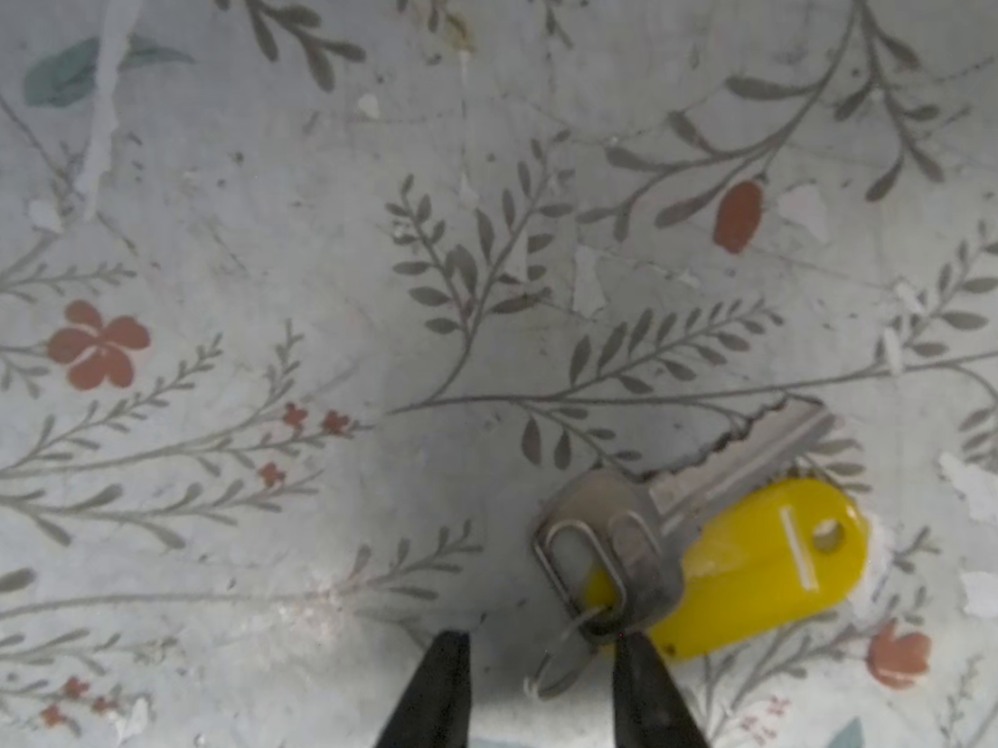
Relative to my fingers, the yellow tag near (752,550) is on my right.
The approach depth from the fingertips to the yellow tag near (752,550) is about 0.5 inches.
